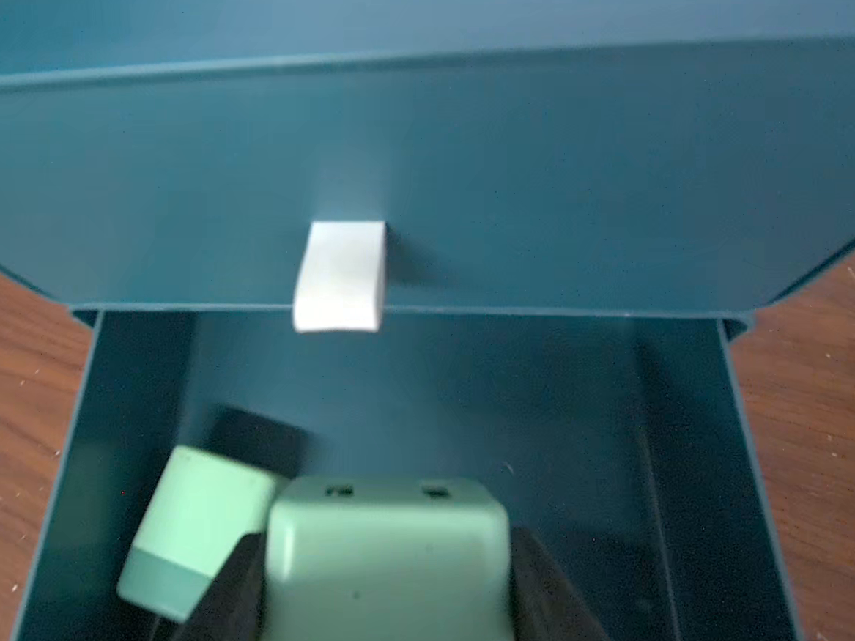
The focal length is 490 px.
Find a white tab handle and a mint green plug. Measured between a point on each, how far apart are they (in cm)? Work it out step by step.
White tab handle: pixel (339, 278), depth: about 8.5 cm
Mint green plug: pixel (385, 570), depth: about 7.8 cm
Difference in the image plane: about 4.4 cm
Depth difference = 8.5 - 7.8 = 0.7 cm
Straight-line distance = sqrt(difference in the image plane^2 + depth difference^2) = sqrt(4.4^2 + 0.7^2) = 4.5 cm
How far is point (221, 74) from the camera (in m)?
0.066
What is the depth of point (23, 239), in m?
0.104
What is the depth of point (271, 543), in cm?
8.1
